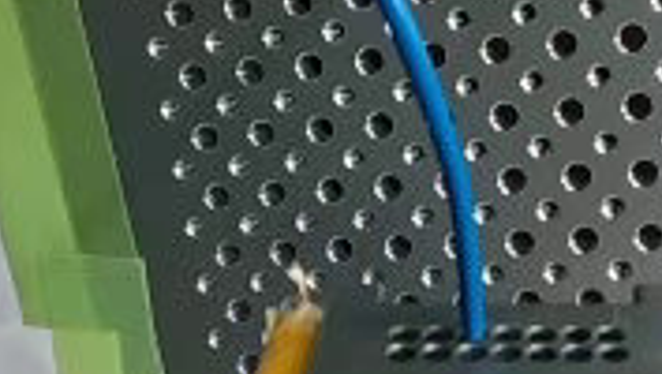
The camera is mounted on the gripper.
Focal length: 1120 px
In camera coordinates, point (x=331, y=61) has a depth of 0.35 m.
Measured from the camera, point (x=256, y=327) is 0.39 m away.
The estimated depth of point (x=263, y=140) from the camera is 0.37 m.
